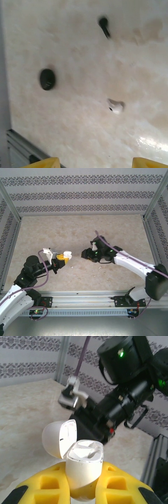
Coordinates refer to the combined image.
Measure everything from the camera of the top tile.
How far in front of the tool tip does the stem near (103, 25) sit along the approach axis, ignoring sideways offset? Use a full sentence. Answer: The forward distance from the fingertips along the gripper's pointing direction to the stem near (103, 25) is 199 mm.
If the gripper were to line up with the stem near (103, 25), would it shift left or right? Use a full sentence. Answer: In the photo, the stem near (103, 25) is found to the right of the gripper.
